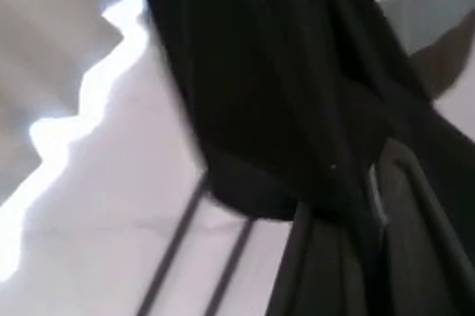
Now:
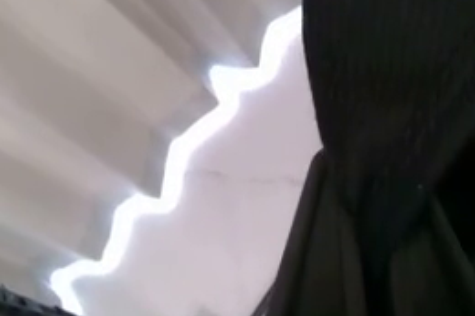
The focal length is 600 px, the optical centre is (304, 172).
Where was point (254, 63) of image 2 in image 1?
[75, 111]
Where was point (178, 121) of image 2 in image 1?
[2, 183]
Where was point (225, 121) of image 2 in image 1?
[56, 174]
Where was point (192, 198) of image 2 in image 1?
[32, 259]
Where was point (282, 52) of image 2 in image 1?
[105, 95]
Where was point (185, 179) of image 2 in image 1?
[22, 241]
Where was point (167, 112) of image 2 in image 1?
out of view
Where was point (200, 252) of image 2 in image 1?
[49, 314]
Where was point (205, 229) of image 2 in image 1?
[51, 289]
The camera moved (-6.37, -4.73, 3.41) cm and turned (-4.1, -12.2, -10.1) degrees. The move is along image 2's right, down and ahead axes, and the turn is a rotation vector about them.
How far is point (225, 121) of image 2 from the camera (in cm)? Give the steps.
Match in image 1: (56, 174)
Lens distortion: small
Corrected for the turn = (56, 174) rotated by (4.1, 12.2, 10.1) degrees = (201, 102)
Disparity in x = 201 - 225 = -24 px
Pixels from centre = 201 - 304 = -103 px
Depth = (focal length * move right - pixels from centre * move ahead) / disparity = (600 * (-6.37) - (-103) * 3.41) / (-24) = (-3822 - (-351.23)) / (-24) = -3470.77 / (-24) = 144.6 cm
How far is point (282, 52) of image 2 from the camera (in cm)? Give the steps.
Match in image 1: (105, 95)
Lens distortion: small
Corrected for the turn = (105, 95) rotated by (4.1, 12.2, 10.1) degrees = (257, 33)
Disparity in x = 257 - 282 = -25 px
Pixels from centre = 257 - 304 = -47 px
Depth = (focal length * move right - pixels from centre * move ahead) / disparity = (600 * (-6.37) - (-47) * 3.41) / (-25) = (-3822 - (-160.27)) / (-25) = -3661.73 / (-25) = 146.5 cm
